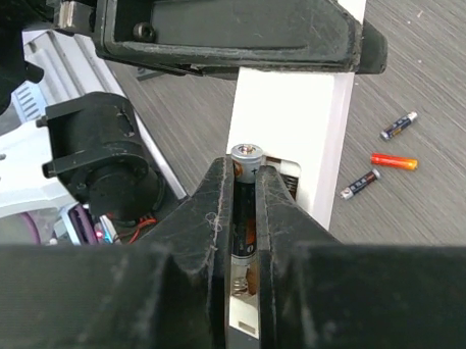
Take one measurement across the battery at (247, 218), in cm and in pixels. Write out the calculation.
True size ~ 3.7 cm
Endpoints: (247, 144), (247, 264)
Size in pixels = 264 - 144 = 120 px
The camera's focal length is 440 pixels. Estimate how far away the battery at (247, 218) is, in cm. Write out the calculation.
Depth = focal length * true size / size in pixels = 440 * 3.7 / 120 = 13.6 cm
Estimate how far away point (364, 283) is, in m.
0.033
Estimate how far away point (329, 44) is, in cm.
12.5
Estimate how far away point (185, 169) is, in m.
0.476
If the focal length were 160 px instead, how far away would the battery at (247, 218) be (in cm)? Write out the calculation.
Depth = focal length * true size / size in pixels = 160 * 3.7 / 120 = 4.9 cm
